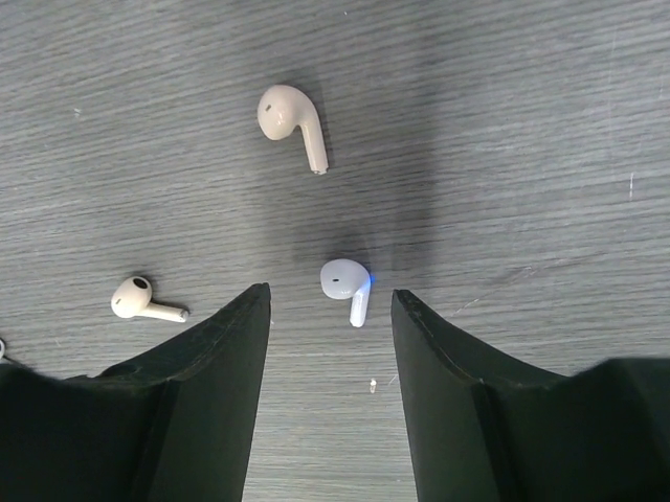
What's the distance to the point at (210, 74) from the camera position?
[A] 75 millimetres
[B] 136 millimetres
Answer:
[B]
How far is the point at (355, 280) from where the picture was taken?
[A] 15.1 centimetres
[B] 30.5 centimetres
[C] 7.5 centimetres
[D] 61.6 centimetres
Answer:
[A]
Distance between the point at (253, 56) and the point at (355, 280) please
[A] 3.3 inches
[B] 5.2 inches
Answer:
[A]
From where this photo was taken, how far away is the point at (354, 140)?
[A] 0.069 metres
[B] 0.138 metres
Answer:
[B]
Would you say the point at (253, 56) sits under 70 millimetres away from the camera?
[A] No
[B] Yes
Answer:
[A]
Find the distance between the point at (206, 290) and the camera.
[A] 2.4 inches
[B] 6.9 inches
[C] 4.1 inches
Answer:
[B]
